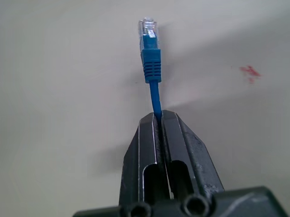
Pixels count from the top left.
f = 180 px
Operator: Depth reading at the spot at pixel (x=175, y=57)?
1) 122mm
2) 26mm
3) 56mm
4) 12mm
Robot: 1
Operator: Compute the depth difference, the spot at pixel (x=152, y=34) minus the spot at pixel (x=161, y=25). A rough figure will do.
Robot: -26mm.
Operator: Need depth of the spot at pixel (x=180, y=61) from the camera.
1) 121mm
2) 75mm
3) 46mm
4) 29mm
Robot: 1
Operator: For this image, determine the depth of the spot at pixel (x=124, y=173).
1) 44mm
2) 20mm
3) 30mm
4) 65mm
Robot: 4
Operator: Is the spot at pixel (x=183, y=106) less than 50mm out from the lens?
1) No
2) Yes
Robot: 1
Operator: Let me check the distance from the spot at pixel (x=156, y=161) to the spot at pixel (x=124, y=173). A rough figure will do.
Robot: 12mm.
